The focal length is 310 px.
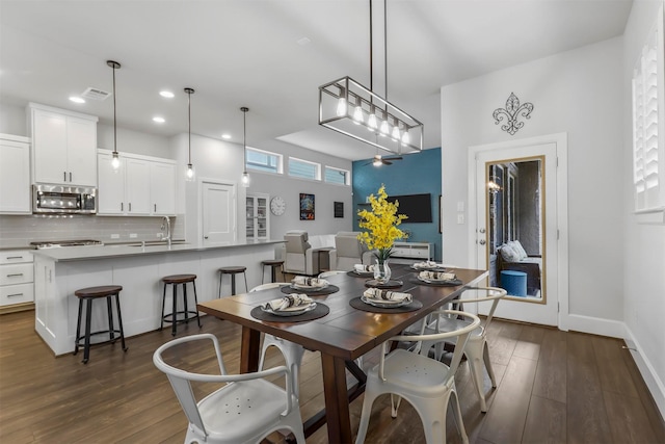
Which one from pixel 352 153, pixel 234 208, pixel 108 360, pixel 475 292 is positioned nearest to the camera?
pixel 108 360

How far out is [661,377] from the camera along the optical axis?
6.44 ft

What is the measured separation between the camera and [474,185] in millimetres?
3865

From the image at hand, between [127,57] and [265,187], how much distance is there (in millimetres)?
4475

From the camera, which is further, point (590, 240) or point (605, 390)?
point (590, 240)

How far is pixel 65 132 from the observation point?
4730 mm

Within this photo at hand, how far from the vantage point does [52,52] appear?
3164mm

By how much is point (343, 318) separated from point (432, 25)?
280 centimetres

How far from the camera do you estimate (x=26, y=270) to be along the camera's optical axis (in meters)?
4.43

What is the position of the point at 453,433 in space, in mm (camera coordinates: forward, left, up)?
(1762, -686, -1195)

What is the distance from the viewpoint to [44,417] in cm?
196

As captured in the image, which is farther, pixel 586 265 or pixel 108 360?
pixel 586 265

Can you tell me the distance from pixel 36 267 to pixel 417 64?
4.89 metres

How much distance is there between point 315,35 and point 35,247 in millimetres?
4881

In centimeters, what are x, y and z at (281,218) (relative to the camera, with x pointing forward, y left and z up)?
(801, 132, 8)

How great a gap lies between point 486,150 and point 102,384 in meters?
4.42

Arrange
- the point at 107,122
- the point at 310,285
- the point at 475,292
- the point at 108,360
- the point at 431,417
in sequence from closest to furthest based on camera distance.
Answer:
the point at 431,417
the point at 310,285
the point at 108,360
the point at 475,292
the point at 107,122

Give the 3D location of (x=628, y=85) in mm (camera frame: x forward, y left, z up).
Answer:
(2869, -2728, 1256)

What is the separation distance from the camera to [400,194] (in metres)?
9.24

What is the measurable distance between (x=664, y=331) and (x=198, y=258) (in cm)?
430

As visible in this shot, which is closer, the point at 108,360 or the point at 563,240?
the point at 108,360

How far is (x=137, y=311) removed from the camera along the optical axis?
3.41 meters

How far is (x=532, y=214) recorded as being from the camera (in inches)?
141
